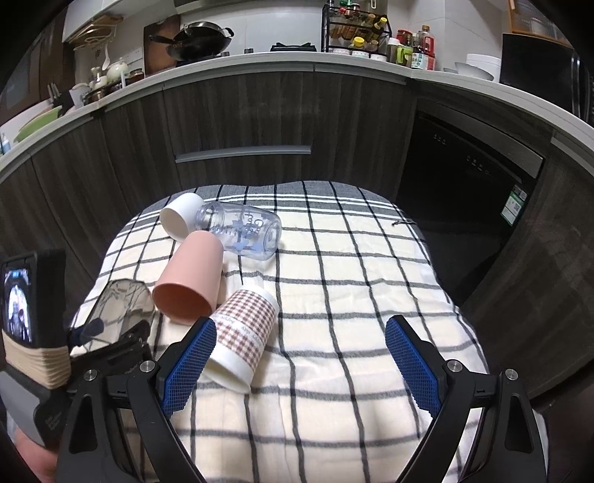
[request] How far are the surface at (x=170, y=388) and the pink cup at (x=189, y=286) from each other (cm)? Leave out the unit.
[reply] 15.8
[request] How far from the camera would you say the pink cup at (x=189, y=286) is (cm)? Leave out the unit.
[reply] 20.5
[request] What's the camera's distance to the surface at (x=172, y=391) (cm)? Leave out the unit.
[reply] 6.2
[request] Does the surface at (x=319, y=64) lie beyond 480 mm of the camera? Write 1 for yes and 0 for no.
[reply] 1
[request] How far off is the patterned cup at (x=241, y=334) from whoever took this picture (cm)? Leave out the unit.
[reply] 18.1
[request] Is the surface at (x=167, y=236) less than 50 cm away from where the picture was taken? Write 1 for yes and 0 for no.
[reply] 1
